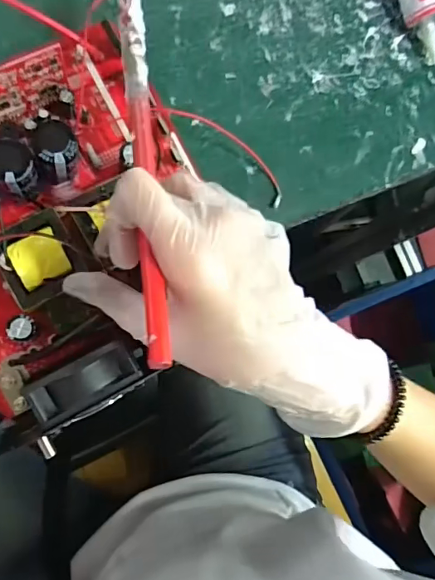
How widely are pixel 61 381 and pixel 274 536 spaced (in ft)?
0.550

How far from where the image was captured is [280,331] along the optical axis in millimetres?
215

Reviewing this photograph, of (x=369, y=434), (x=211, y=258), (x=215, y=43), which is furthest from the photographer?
(x=215, y=43)

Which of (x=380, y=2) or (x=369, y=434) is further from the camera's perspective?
(x=380, y=2)

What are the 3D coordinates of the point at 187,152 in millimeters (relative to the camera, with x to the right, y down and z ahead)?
(-21, -89, 322)

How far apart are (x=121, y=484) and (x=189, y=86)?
1.395 feet

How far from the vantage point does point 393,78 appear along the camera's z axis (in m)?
0.371

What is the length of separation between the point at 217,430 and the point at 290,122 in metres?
0.309

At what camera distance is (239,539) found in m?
0.298

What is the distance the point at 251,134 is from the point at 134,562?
0.994ft

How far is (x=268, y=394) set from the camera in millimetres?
225

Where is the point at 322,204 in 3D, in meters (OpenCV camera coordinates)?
(0.073, -0.058, 0.348)

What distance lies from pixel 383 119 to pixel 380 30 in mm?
64

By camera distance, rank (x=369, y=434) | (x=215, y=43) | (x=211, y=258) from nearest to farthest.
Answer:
(x=211, y=258)
(x=369, y=434)
(x=215, y=43)

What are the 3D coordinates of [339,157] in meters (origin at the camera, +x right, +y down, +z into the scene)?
(0.085, -0.092, 0.355)

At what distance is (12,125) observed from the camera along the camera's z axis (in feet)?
0.963

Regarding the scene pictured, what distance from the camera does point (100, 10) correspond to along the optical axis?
0.938 feet

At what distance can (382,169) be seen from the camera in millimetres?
360

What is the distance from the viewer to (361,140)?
359mm

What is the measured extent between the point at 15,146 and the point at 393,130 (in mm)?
265

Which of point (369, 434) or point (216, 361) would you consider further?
point (369, 434)

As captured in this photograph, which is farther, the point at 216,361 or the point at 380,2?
the point at 380,2

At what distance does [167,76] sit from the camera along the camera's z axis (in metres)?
0.328
